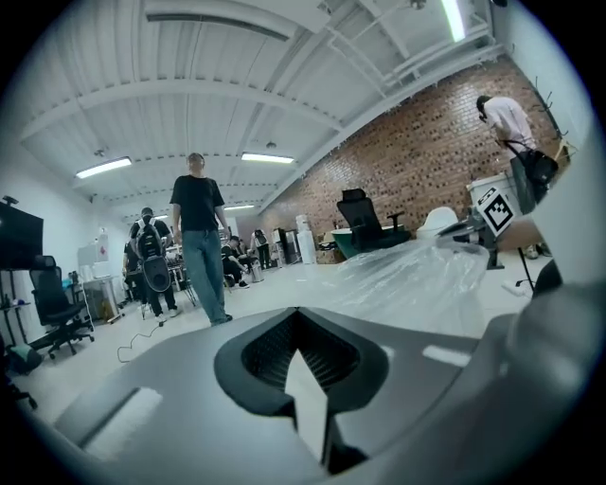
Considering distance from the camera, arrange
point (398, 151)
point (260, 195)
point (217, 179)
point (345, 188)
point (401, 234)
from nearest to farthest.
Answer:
point (401, 234) < point (398, 151) < point (345, 188) < point (217, 179) < point (260, 195)

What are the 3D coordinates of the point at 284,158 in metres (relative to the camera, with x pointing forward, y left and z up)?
(2.821, 0.287, 1.794)

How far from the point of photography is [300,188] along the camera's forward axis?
12.670 ft

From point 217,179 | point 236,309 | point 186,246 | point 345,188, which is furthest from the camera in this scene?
point 217,179

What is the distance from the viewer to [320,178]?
10.561 ft

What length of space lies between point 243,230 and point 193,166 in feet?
15.31

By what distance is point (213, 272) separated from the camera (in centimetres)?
115.0

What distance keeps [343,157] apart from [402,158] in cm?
119.4

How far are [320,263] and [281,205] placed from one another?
8.587 ft

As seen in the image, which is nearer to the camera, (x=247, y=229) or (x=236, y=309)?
(x=236, y=309)

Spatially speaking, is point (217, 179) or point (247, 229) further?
point (247, 229)

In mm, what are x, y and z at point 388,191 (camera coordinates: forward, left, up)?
(2083, -1512, 837)

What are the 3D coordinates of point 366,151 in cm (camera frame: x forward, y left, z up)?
(220.0, -125.3, 165.4)

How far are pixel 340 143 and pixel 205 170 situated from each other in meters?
3.20

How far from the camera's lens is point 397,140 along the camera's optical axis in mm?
1741

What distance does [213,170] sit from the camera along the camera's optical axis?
10.227 ft

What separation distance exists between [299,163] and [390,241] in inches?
135.71

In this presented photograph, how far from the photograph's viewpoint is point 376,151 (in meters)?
2.06

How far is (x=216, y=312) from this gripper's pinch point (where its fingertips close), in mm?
1300

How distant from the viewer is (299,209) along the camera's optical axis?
4.08m

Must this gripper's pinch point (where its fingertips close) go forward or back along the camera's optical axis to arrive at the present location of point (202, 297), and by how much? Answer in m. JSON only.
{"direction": "forward", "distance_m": 0.911}

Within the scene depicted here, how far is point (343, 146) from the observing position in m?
2.55

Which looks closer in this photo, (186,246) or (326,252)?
(186,246)

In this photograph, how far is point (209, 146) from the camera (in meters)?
2.28

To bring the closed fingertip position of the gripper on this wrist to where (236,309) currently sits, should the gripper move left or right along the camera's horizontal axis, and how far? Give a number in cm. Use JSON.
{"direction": "left", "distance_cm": 73.5}

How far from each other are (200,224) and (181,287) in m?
3.80

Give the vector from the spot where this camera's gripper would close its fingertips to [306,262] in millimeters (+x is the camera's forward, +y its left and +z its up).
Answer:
(3501, -205, -481)
